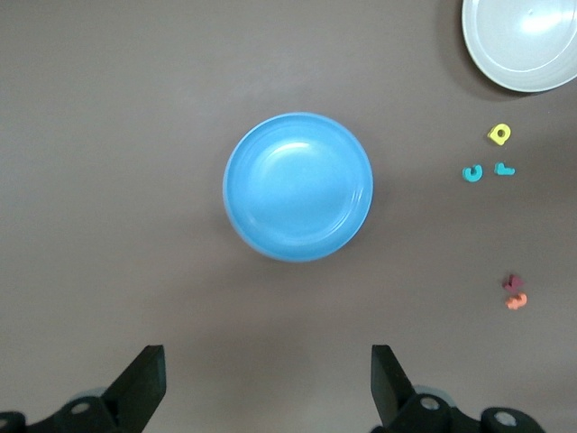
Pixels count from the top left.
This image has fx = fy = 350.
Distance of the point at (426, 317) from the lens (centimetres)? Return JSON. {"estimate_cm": 53.8}
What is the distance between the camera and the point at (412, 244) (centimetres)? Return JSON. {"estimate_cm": 51.2}
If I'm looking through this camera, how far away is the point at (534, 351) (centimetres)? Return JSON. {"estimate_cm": 56.0}
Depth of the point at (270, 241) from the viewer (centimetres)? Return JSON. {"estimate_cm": 48.8}
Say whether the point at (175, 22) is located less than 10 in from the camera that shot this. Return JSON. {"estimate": false}
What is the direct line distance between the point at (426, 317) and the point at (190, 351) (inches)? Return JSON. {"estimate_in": 14.5}
